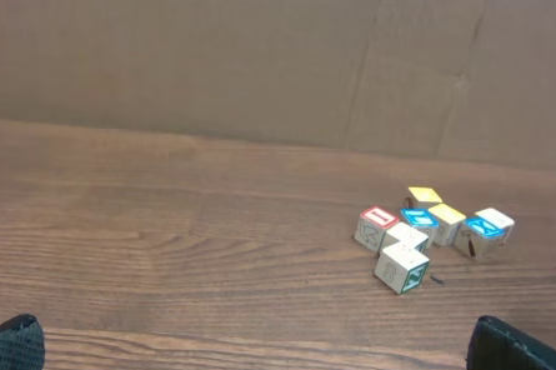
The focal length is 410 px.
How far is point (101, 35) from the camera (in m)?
0.56
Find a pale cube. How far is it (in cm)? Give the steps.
Location: (377, 220)
Endpoints: (362, 243), (384, 211)
Apparent size = √((384 − 362)² + (243 − 211)²) = 39 px
Real size ≈ 3.9 cm
Distance from the camera = focal length × real size ÷ apparent size = 410 × 3.9 ÷ 39 = 41.0 cm
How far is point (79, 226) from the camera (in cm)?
39.7
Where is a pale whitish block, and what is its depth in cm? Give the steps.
Location: (402, 263)
Endpoints: (380, 255), (420, 279)
Apparent size = √((420 − 380)² + (279 − 255)²) = 47 px
Real size ≈ 4.1 cm
Distance from the camera = focal length × real size ÷ apparent size = 410 × 4.1 ÷ 47 = 35.8 cm
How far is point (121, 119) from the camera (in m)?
0.62
